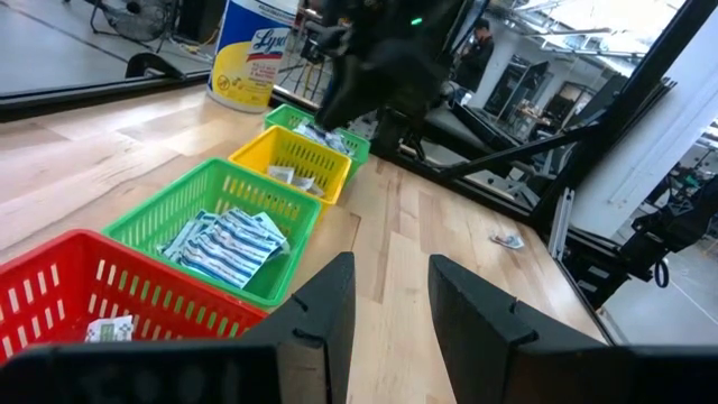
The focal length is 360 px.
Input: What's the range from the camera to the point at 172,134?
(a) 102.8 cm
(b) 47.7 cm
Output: b
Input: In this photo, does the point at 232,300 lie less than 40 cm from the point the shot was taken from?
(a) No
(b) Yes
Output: b
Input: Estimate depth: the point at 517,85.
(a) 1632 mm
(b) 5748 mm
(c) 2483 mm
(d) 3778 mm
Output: d
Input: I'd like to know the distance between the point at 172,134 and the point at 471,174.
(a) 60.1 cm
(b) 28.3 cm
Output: a
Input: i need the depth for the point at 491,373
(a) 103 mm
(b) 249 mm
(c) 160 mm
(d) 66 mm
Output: d
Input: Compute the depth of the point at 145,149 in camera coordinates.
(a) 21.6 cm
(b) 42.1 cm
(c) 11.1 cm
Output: b
